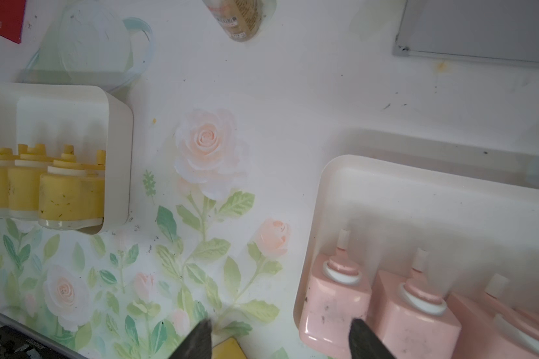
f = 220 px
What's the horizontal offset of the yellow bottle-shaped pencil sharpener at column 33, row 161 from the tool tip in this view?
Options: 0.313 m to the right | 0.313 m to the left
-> 0.313 m to the left
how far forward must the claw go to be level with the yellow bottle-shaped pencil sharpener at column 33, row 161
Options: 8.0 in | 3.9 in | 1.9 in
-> 8.0 in
